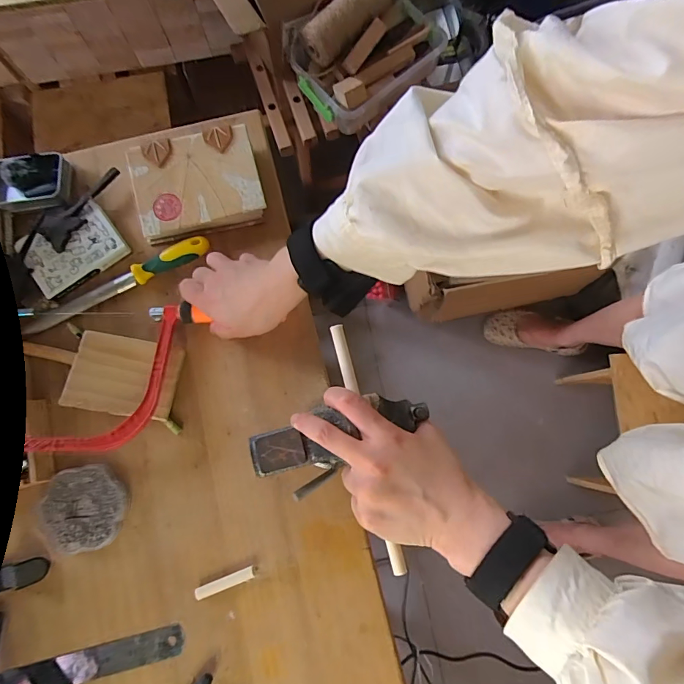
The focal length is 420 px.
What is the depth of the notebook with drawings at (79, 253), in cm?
44.4
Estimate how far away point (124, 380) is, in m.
0.40
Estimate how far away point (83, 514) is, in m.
0.39
